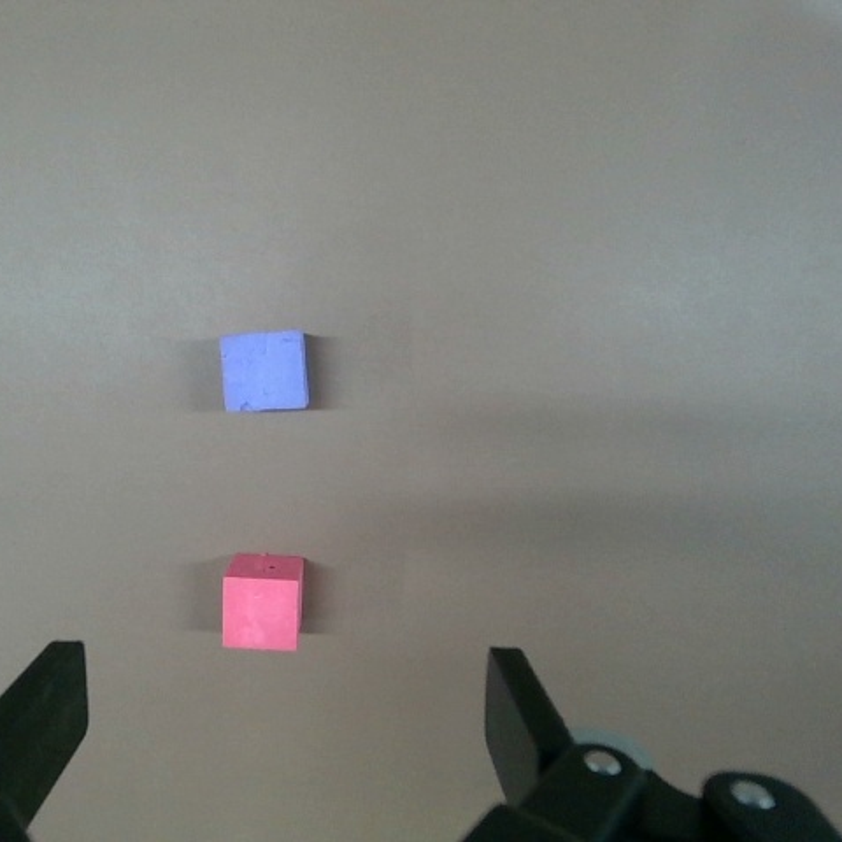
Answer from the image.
(1) How wide is the red-pink cube at (264, 604) where the fingers would close on it? Give it in centimeters.
Solution: about 6.4 centimeters
(2) Let me check the distance from the red-pink cube at (264, 604) to the purple-blue cube at (267, 372). Give it in centimeters.
Solution: about 18.3 centimeters
(3) What's the camera depth reading for the red-pink cube at (264, 604)? Give it in centimeters.
Solution: about 53.9 centimeters
